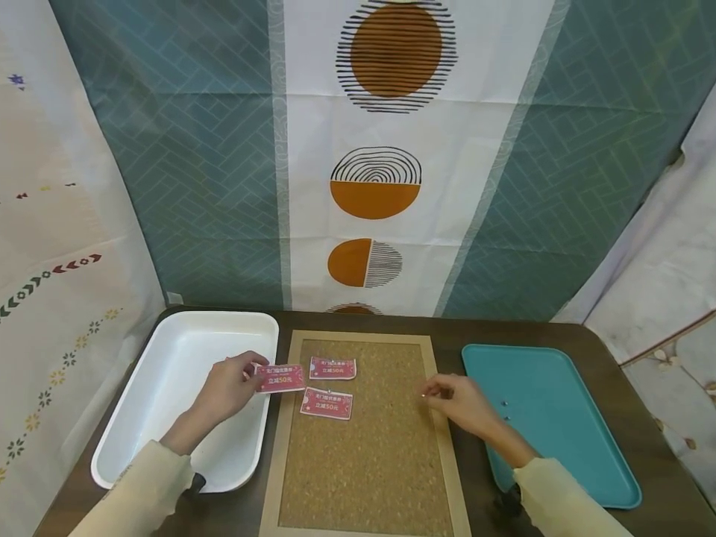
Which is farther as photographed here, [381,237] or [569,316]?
[569,316]

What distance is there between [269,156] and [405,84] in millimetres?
227

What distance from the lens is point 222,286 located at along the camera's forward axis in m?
0.75

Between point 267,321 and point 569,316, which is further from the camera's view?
point 569,316

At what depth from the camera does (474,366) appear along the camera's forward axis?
72.0 cm

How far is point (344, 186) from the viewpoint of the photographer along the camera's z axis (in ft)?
1.97

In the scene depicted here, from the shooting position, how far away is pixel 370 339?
765 millimetres

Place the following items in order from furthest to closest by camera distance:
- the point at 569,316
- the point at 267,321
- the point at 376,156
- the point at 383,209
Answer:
the point at 569,316
the point at 267,321
the point at 383,209
the point at 376,156

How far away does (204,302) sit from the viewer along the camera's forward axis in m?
0.80

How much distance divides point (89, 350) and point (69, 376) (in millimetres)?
64

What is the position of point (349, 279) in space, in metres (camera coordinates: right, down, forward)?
(-0.018, 0.026, 0.748)

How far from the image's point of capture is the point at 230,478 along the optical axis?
1.608 feet

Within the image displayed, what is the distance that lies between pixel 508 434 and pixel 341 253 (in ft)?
1.39

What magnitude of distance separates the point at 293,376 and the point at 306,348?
0.429 ft

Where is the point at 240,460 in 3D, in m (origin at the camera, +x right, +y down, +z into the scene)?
(-0.180, 0.326, 0.523)

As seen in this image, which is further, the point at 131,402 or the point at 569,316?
the point at 569,316

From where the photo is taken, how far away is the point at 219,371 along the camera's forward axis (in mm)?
507

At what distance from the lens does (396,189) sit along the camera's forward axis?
61.0 cm

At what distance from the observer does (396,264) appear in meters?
0.72

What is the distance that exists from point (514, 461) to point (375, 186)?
1.618 feet

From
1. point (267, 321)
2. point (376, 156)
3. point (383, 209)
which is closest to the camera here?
point (376, 156)

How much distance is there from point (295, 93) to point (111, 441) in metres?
0.65

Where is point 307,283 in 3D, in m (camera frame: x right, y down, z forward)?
(-0.109, 0.035, 0.752)
